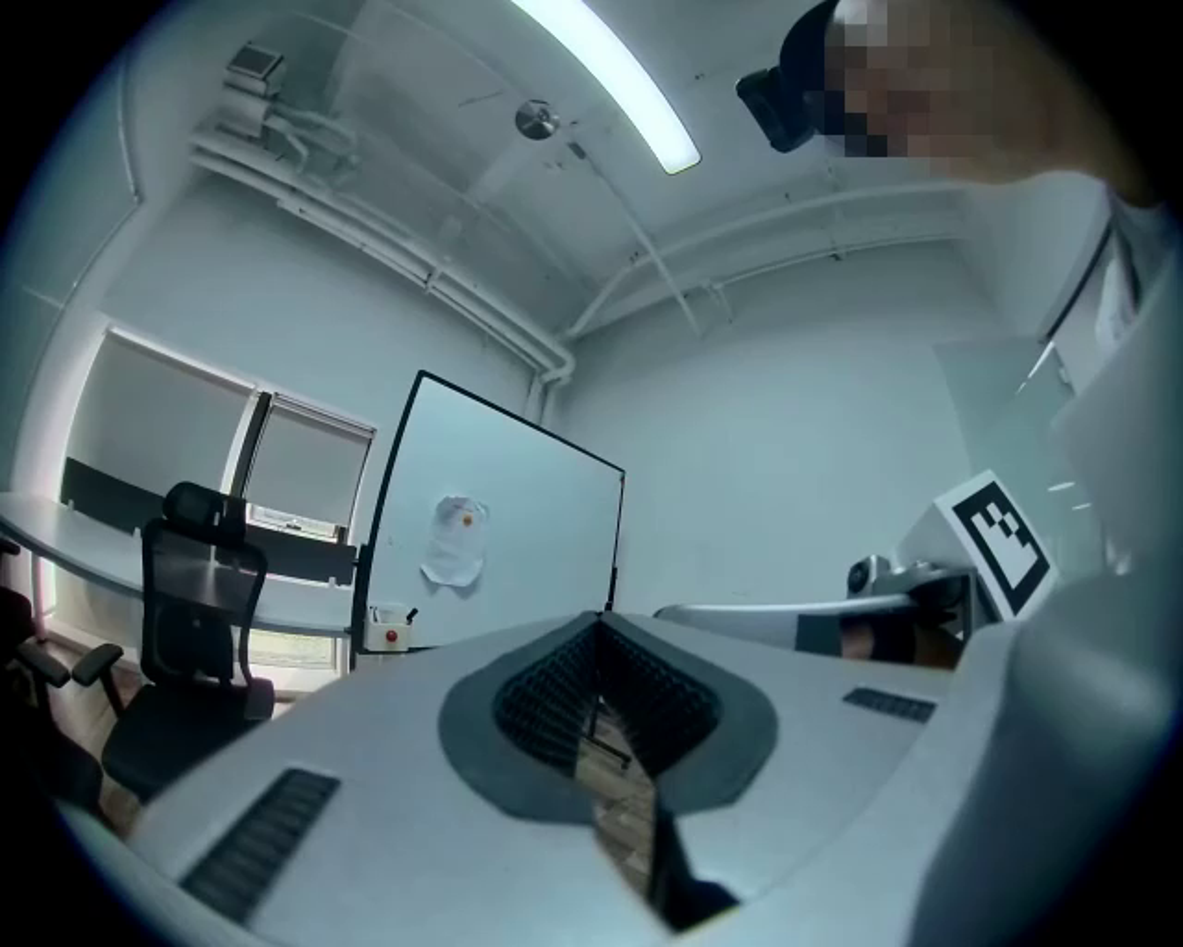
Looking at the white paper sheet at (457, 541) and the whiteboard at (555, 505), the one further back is the whiteboard.
